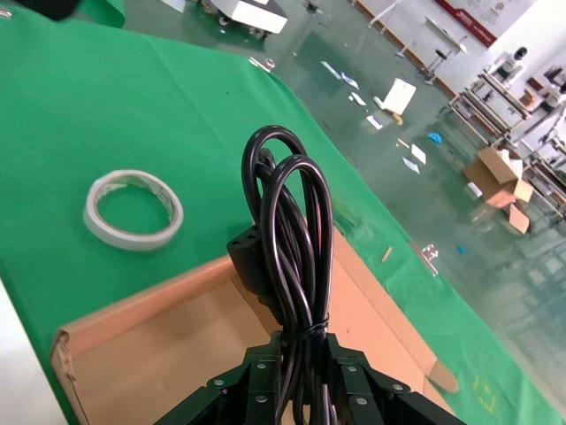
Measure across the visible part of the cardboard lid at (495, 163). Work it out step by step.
Physical size ≈ 45.6 cm
Endpoints: (483, 148), (509, 181)
Size in pixels = √((509 - 483)² + (181 - 148)²) = 42 px
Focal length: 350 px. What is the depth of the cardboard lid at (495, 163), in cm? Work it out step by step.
Depth = focal length × physical size / size in pixels = 350 × 45.6 / 42 = 380.0 cm
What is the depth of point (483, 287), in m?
2.706
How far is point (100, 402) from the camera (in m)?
0.236
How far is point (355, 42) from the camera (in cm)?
534.8
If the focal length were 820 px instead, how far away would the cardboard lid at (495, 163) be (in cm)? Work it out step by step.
Depth = focal length × physical size / size in pixels = 820 × 45.6 / 42 = 890.3 cm
